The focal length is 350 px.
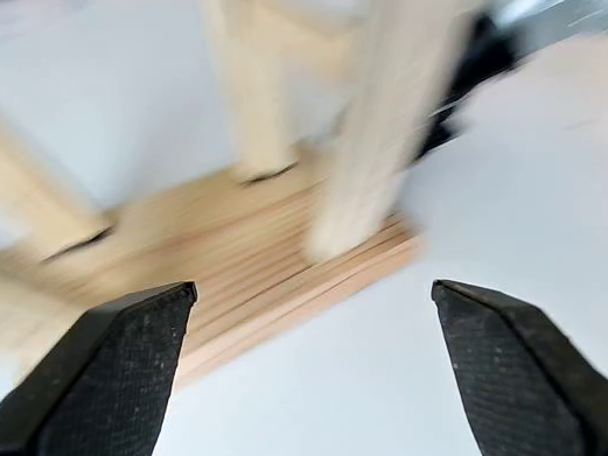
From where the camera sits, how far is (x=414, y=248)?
24.3 centimetres

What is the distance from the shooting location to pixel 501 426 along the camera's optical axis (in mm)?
64

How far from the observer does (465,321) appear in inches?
3.13

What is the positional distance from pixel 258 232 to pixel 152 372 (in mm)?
171

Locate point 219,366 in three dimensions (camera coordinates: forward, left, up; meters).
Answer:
(0.194, 0.048, -0.079)

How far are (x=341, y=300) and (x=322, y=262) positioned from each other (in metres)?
0.027

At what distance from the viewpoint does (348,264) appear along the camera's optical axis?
0.222m

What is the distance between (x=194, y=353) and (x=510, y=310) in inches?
6.45

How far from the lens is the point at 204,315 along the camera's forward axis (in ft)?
0.656

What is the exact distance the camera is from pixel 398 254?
236 millimetres

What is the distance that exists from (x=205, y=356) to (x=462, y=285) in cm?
15.0

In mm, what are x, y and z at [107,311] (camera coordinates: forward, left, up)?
(68, 39, -17)

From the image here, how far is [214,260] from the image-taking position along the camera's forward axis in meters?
0.227

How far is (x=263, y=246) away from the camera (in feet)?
0.768

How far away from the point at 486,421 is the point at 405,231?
178 millimetres

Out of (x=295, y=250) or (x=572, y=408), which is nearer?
(x=572, y=408)

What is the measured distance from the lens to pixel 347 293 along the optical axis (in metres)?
0.225

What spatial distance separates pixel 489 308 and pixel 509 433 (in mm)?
23

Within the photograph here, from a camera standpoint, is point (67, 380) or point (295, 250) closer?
point (67, 380)

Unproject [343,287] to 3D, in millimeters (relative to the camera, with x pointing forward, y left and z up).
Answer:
(221, -25, -38)
